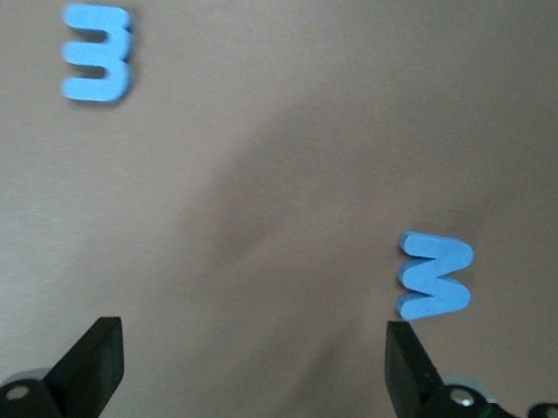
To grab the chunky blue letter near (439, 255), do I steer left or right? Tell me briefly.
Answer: Right for the chunky blue letter near (439, 255).
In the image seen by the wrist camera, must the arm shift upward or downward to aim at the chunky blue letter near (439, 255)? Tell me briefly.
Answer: Camera frame says up.
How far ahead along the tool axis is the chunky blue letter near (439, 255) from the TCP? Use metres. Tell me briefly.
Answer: The chunky blue letter near (439, 255): 0.033 m.
